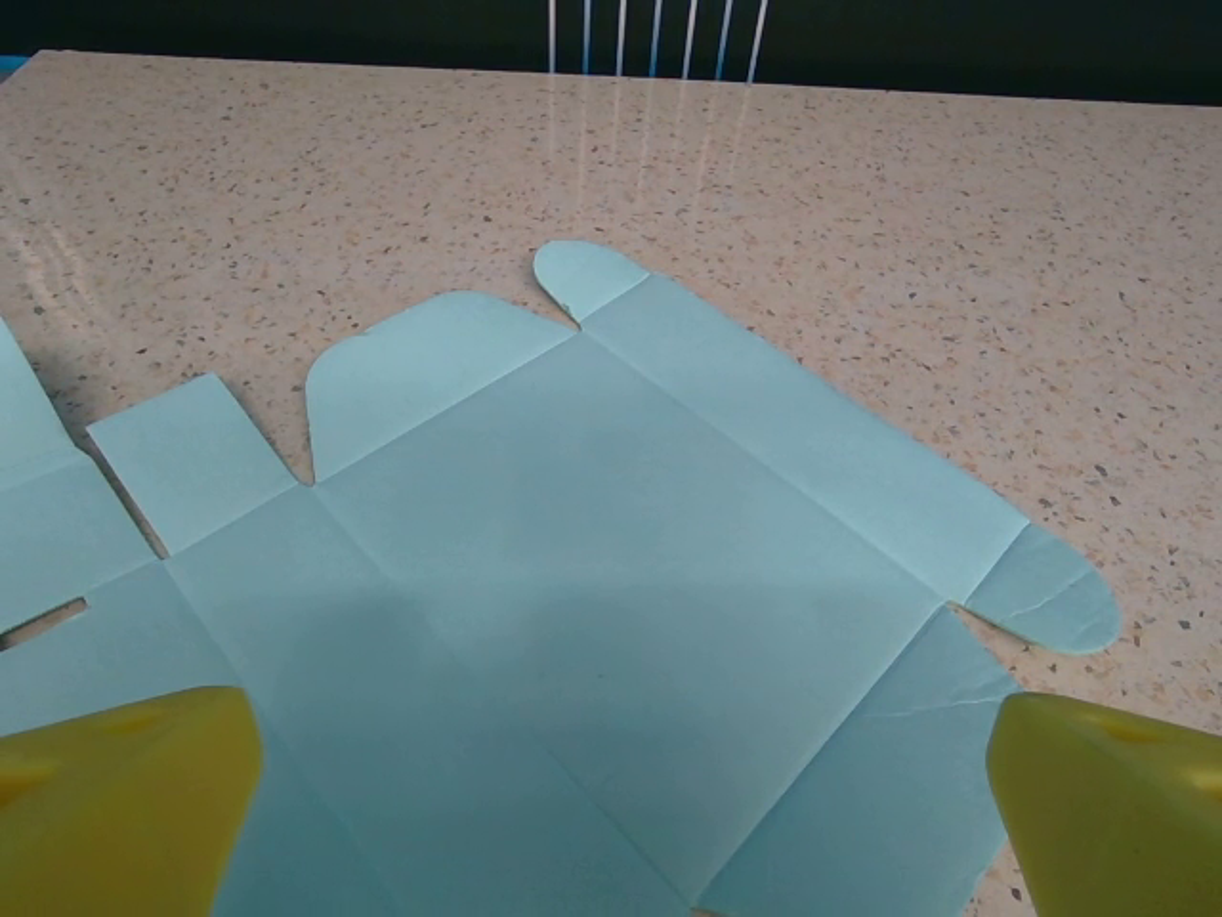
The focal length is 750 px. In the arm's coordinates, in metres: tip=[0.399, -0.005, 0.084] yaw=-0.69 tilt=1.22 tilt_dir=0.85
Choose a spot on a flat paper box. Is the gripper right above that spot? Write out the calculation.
Flat paper box: pixel (575, 554)
Spot straight below the gripper: (592, 878)
Gap right in the image ≈ -0.007 m
Gap up in the image ≈ 0.076 m
Image right, in the arm's axes = (cos(yaw), sin(yaw)) = (cos(-0.69), sin(-0.69)) = (0.771, -0.637)
Image up, in the arm's axes = (-sin(yaw), cos(yaw)) = (0.637, 0.771)
Move = gap right × image right + gap up × image up = -0.007 × (0.771, -0.637) + 0.076 × (0.637, 0.771) = (0.043, 0.063) m
Goal = tip + move = (0.399, -0.005) + (0.043, 0.063) = (0.442, 0.058) m
Distance to move = √(0.043² + 0.063²) = 0.076 m
Lined up (within 0.02 m)? 0.076 ≥ 0.02, so no
